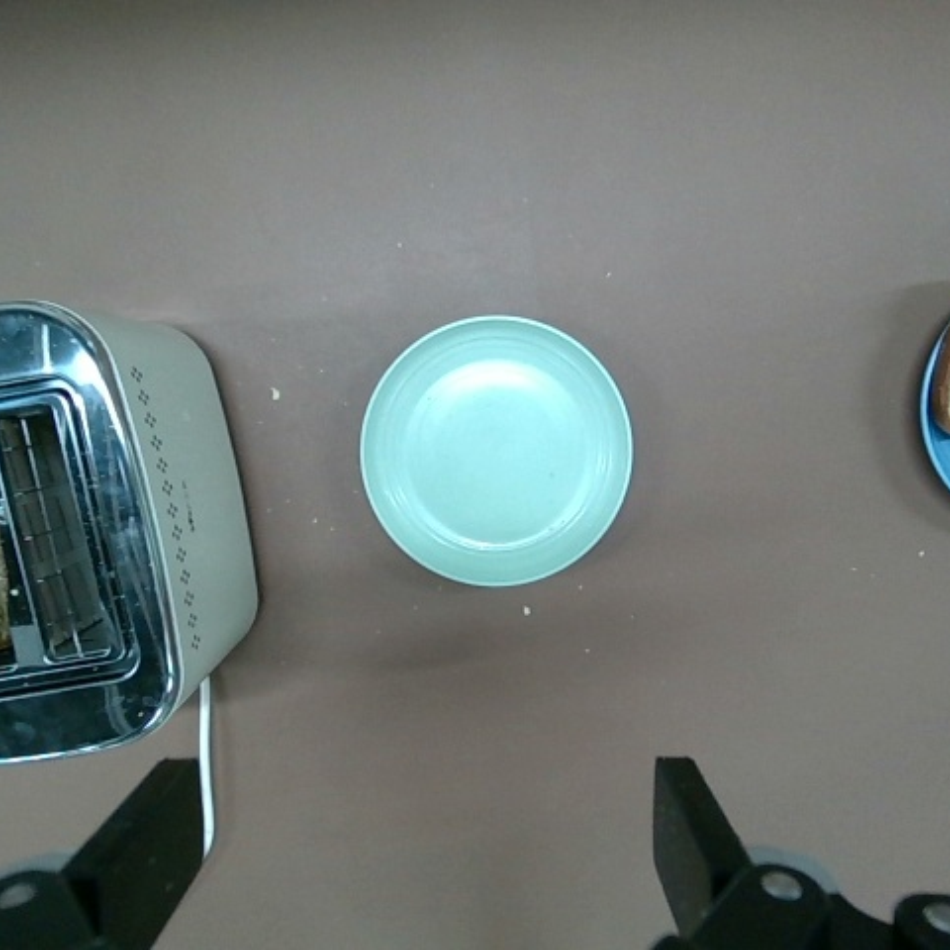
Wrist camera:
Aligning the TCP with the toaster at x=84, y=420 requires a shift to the left.
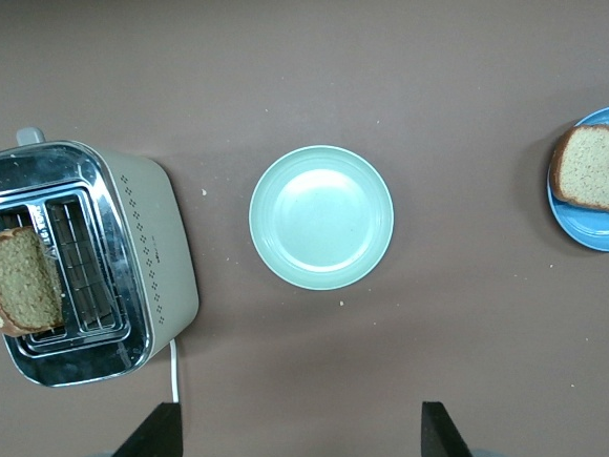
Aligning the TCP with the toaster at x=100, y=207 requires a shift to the left.
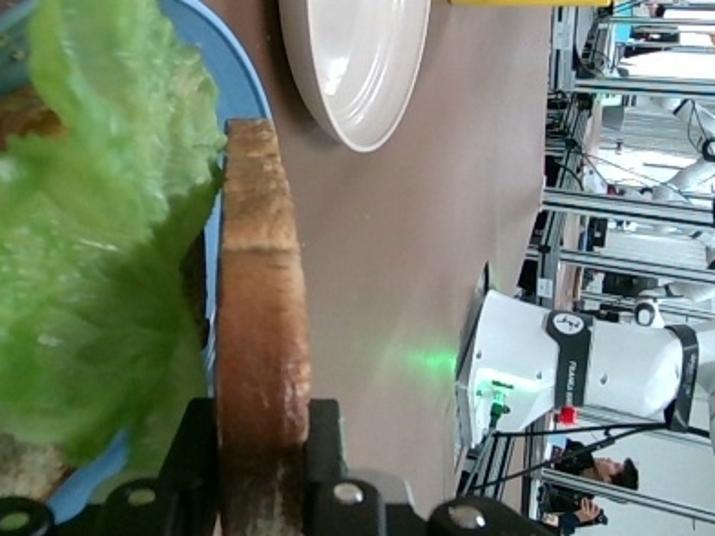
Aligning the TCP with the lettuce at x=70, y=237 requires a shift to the left.
